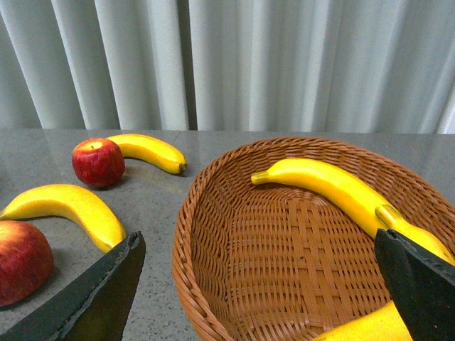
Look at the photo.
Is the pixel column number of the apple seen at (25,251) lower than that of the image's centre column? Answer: yes
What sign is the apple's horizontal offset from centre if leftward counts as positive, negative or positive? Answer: positive
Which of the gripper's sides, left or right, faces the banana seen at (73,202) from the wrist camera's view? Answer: left
